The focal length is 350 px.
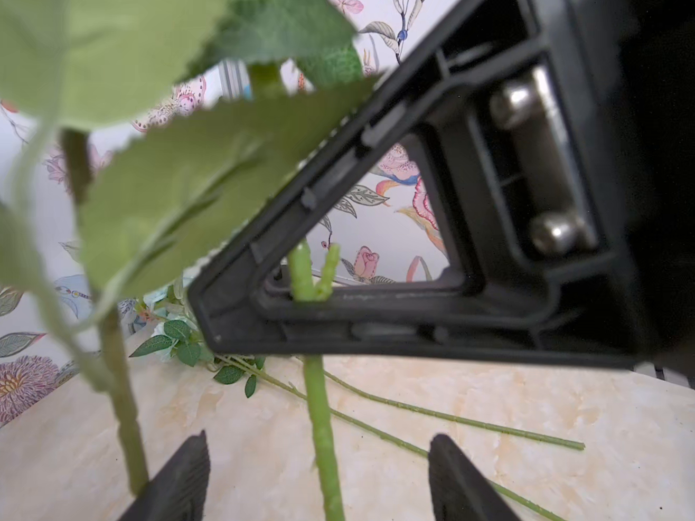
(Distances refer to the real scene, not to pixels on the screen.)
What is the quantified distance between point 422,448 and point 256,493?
0.575ft

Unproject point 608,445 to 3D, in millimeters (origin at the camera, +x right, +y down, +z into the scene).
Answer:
(262, 175, 385)

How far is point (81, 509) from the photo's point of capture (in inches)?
13.23

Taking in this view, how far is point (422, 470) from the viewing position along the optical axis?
14.39 inches

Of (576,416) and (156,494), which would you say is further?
(576,416)

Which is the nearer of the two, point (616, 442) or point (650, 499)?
point (650, 499)

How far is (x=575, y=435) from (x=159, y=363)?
20.47 inches

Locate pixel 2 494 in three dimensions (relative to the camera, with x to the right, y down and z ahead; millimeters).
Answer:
(-363, 230, 347)

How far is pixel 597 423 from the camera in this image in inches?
15.93

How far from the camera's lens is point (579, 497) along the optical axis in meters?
0.34

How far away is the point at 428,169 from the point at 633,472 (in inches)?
17.11

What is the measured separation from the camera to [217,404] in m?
0.43

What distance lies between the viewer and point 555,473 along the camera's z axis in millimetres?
362

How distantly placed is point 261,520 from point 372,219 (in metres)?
0.45

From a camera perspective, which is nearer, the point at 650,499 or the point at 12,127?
the point at 650,499

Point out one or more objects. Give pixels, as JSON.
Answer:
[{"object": "green stems", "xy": [325, 468]}]

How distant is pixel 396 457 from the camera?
37.7 centimetres

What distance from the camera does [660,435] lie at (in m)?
0.39
